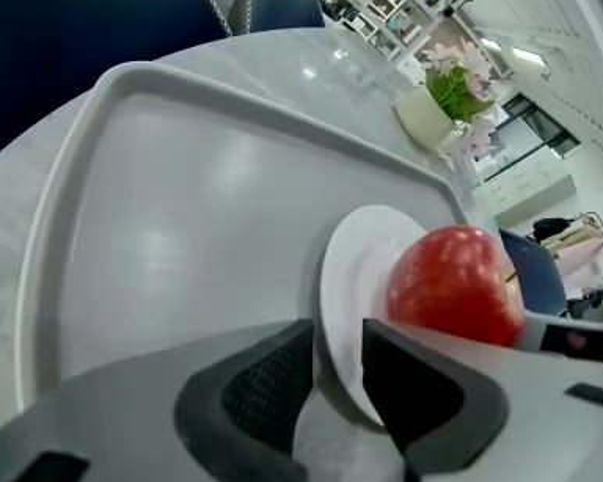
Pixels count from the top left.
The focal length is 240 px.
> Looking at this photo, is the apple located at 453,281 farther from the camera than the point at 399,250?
no
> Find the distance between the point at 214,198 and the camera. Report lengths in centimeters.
13.0
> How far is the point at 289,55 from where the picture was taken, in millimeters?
270
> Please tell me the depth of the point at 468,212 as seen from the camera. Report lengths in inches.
16.4
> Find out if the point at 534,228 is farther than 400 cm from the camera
no
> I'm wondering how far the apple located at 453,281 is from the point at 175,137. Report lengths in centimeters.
17.9
